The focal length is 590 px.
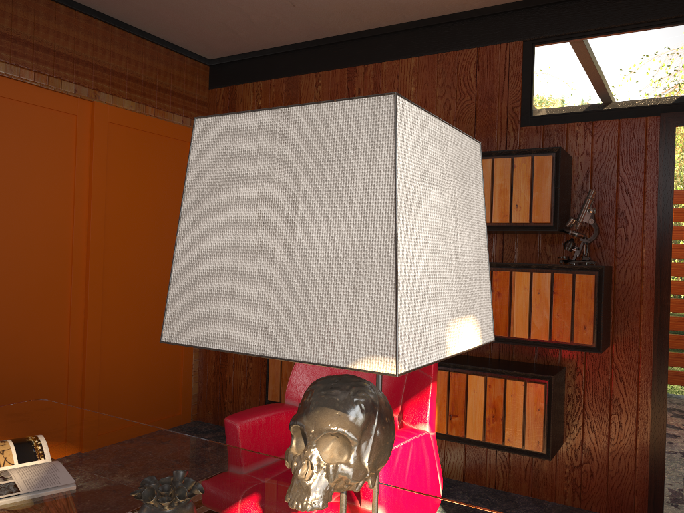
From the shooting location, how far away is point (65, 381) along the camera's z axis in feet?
11.1

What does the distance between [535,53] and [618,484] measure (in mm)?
2199

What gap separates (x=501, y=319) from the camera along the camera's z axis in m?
2.83

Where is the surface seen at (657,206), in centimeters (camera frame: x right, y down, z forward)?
(148, -24, 277)

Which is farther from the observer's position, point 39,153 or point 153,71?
point 153,71

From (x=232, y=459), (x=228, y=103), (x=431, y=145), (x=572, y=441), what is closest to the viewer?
(x=431, y=145)

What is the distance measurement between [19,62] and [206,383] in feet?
7.63

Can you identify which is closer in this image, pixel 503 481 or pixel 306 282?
pixel 306 282

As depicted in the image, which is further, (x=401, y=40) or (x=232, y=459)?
(x=401, y=40)

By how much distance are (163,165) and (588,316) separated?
2765 mm

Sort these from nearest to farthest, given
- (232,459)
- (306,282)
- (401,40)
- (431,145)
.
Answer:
(306,282) < (431,145) < (232,459) < (401,40)

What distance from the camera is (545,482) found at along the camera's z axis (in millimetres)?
3017

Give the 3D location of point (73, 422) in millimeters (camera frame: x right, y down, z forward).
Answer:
(-877, 541, 1931)

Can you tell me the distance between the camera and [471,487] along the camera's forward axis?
10.3 ft

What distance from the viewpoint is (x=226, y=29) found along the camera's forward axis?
3.63m

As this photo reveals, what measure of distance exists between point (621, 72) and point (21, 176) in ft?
10.2

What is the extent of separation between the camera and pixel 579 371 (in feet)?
9.66

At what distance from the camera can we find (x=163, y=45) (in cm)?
385

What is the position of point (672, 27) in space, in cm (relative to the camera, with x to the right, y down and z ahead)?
(155, -108, 278)

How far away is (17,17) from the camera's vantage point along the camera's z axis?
3.04 meters

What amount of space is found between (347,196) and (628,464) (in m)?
2.81

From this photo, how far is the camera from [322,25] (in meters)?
3.53

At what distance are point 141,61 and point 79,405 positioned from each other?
83.8 inches
